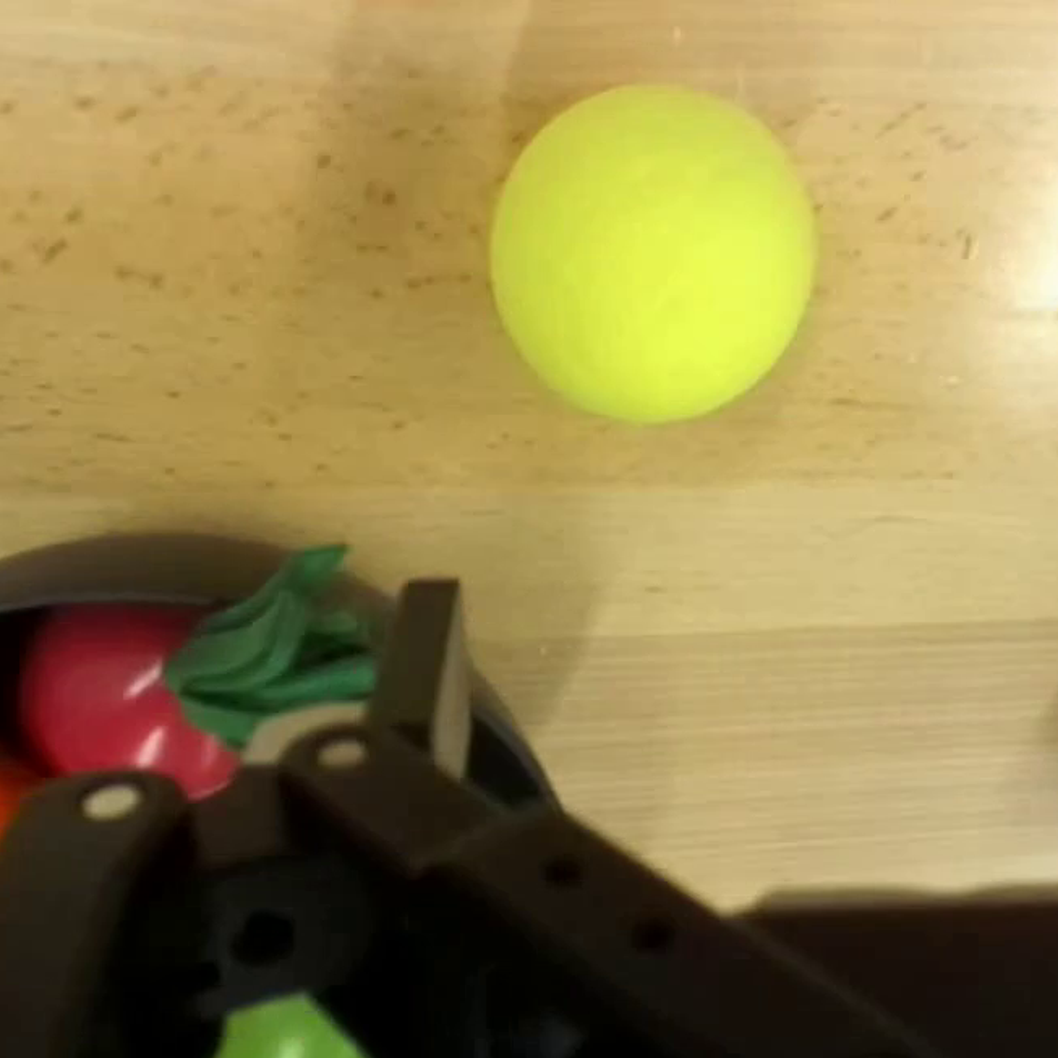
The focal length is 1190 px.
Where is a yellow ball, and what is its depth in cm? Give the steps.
Position in the image: (655, 224)
Edges: (619, 419), (685, 90)
Size in pixels = sqrt((685 - 619)^2 + (419 - 90)^2) = 336 px
Physical size ≈ 5.7 cm
Distance = focal length * physical size / size in pixels = 1190 * 5.7 / 336 = 20.2 cm
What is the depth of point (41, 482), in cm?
25.1
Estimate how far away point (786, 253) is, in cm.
21.1
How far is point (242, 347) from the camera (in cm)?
24.4
